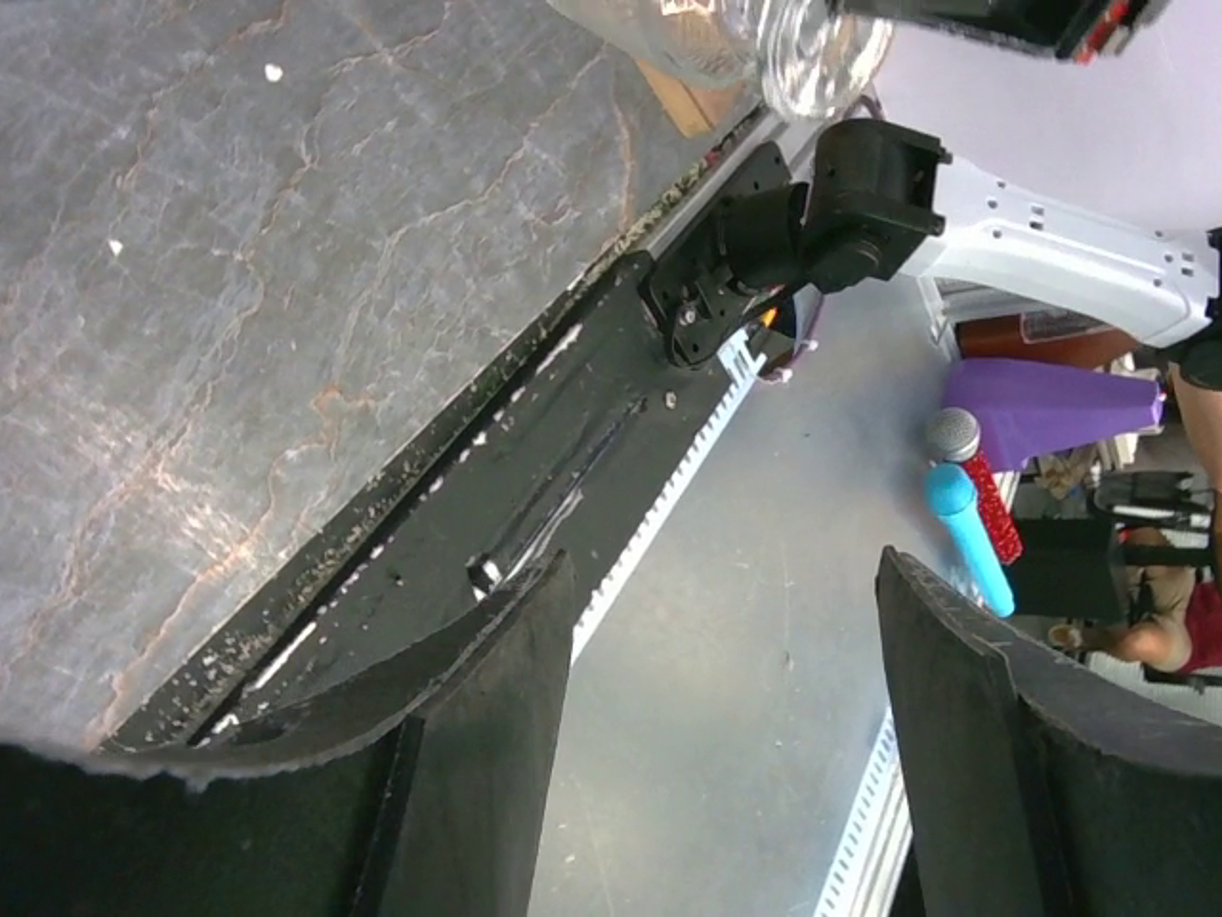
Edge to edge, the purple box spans 9cm.
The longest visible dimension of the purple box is 17cm.
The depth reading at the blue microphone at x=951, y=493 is 79cm.
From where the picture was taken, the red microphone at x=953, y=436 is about 80cm away.
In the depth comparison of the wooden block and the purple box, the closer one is the wooden block.
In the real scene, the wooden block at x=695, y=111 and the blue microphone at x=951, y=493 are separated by 43cm, point to point.
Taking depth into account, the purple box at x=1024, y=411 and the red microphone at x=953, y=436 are 8cm apart.
